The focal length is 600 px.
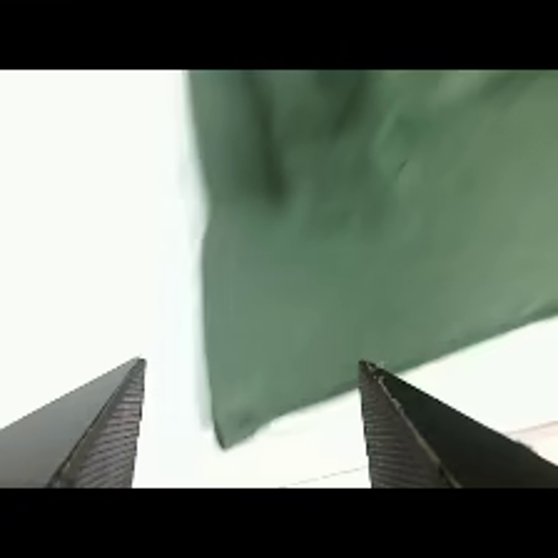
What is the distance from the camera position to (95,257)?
268 millimetres

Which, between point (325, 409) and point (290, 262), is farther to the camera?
point (325, 409)

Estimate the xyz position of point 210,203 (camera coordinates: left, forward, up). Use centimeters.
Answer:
(2.3, 27.8, 4.0)

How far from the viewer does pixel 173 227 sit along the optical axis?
0.908 feet

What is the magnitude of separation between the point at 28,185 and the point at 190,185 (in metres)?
0.068

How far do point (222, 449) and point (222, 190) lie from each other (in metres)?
0.186

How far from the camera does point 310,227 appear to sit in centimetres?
31.2

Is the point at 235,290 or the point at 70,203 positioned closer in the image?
the point at 70,203

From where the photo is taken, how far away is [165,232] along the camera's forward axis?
0.907ft

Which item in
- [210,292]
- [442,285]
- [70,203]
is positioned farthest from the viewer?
[442,285]

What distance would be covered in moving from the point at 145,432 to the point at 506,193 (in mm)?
258

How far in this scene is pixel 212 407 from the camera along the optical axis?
1.178ft

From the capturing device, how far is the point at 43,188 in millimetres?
241

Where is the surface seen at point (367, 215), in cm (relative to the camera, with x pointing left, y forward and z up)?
(-5.8, 32.4, 4.0)

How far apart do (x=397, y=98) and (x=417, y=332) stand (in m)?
0.170

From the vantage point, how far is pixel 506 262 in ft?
1.315

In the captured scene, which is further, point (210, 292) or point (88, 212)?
point (210, 292)

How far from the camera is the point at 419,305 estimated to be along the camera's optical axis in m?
0.387

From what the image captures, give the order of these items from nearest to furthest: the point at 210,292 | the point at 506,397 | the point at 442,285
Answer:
1. the point at 210,292
2. the point at 442,285
3. the point at 506,397

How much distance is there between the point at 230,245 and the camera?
0.296 meters

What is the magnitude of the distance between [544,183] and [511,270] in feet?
0.212

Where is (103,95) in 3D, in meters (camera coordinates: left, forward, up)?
(0.061, 0.232, 0.075)

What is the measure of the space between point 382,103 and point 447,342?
0.657 feet
